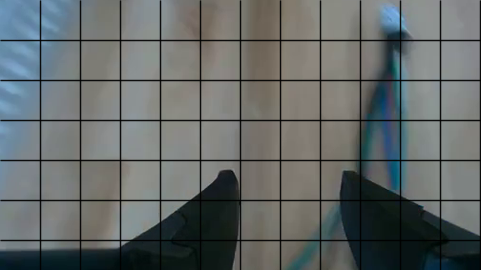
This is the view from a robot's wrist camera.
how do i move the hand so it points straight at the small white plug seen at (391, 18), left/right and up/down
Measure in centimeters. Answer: 7.1 right and 5.5 up
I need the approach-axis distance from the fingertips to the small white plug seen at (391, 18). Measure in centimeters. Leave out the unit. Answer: 11.3
